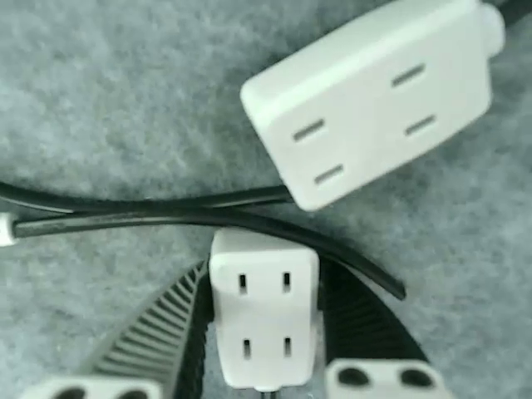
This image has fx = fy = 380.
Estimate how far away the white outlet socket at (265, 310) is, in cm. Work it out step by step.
True span ≈ 3.0 cm
Edges: (215, 308), (317, 313)
Span in the image = √((317 − 215)² + (313 − 308)²) = 102 px
Distance = focal length × true span / span in the image = 380 × 3.0 / 102 = 11.2 cm
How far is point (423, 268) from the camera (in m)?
0.12
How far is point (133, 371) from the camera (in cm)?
7.5
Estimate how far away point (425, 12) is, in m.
0.07
